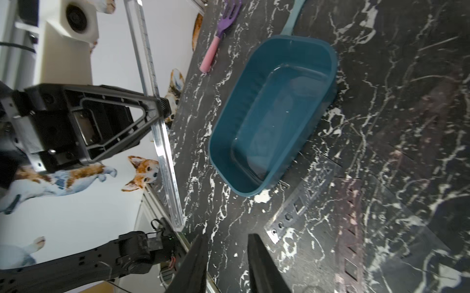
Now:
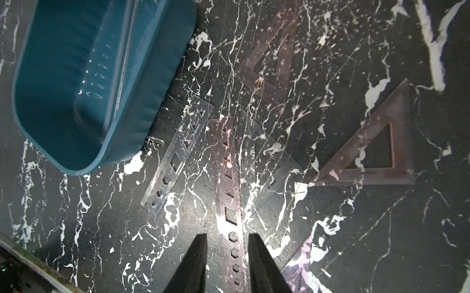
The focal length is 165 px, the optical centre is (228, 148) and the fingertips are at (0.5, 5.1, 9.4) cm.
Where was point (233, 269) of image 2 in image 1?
out of view
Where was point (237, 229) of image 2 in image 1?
[357, 286]
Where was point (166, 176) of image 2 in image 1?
[288, 213]
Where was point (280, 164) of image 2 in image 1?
[419, 238]
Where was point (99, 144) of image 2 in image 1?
[248, 176]
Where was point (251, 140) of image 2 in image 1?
[381, 205]
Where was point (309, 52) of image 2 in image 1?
[467, 134]
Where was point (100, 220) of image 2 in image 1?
[230, 229]
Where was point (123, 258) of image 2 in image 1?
[243, 265]
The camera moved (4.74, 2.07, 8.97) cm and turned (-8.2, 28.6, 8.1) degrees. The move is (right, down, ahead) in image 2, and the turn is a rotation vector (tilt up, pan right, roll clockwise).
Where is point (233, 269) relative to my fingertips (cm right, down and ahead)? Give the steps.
In image 1: out of view, so can't triangulate
Depth ≈ 19.8 cm
Right of the camera ≈ 0.6 cm
Down from the camera ≈ 13.7 cm
Offset = (right, down, depth) - fingertips = (0.6, 13.7, 19.8) - (0.5, 5.1, 9.4) = (0.1, 8.6, 10.4) cm
Would the fingertips close on that exact spot? no
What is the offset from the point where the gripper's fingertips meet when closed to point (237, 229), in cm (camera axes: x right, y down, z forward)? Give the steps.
In image 1: (357, 286)
Lens distortion: small
Without the rotation = (357, 286) rotated by (8.2, -28.6, -8.1) degrees = (261, 218)
Parallax in x = 261 - 237 = 24 px
Pixels from centre = 261 - 228 = 33 px
Depth = (focal length * move right - pixels from centre * move ahead) / parallax = (165 * 4.74 - 33 * 8.97) / 24 = (782.1 - 296.01) / 24 = 486.09 / 24 = 20.3 cm
Right of the camera ≈ 1.2 cm
Down from the camera ≈ 9.3 cm
Offset = (right, down, depth) - fingertips = (1.2, 9.3, 20.3) - (0.5, 5.1, 9.4) = (0.7, 4.2, 10.9) cm
Would the fingertips close on that exact spot? no
